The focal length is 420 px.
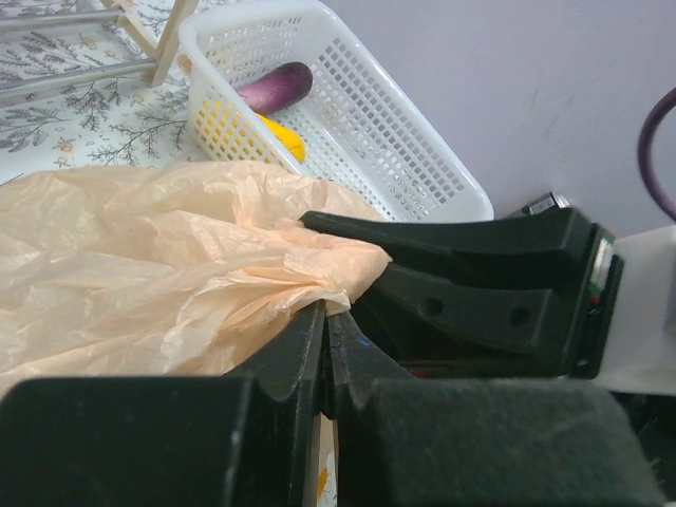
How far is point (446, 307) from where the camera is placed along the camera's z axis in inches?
5.93

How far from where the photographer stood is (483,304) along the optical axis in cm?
14.4

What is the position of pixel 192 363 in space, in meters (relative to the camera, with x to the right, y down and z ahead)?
(-0.045, 0.035, 0.135)

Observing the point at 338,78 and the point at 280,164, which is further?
the point at 338,78

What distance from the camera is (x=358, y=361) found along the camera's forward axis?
87mm

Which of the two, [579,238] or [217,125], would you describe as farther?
[217,125]

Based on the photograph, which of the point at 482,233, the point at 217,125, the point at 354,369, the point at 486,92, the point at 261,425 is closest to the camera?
the point at 261,425

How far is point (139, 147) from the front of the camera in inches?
14.71

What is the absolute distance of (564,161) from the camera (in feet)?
1.922

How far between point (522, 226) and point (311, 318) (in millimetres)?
91

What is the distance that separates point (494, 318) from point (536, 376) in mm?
22

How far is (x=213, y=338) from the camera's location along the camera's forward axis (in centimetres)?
13.5

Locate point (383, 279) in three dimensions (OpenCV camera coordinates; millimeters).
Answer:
(22, 9, 167)

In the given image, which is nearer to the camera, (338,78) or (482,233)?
(482,233)

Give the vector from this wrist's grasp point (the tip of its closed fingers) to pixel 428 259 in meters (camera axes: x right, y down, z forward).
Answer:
(0.042, -0.017, 0.023)

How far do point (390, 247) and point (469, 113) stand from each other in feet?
1.699

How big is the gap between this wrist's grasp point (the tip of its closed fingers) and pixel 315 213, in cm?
5.6

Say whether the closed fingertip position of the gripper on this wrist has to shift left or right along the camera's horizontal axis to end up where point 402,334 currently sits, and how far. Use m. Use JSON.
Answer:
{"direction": "right", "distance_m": 0.031}

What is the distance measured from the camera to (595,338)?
13.6 centimetres

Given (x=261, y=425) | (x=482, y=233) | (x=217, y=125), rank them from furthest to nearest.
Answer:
1. (x=217, y=125)
2. (x=482, y=233)
3. (x=261, y=425)

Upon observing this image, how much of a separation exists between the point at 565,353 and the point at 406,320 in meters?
0.056

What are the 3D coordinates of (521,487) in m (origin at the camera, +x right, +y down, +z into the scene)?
(0.013, 0.016, 0.028)

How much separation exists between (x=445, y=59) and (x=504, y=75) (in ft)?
0.283

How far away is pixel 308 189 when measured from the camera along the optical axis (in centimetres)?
20.4

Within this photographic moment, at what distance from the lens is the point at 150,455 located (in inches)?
1.16

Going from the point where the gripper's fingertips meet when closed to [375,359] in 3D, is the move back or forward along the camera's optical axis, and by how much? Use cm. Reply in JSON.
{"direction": "back", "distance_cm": 6.1}

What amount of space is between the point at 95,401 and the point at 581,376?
0.144m
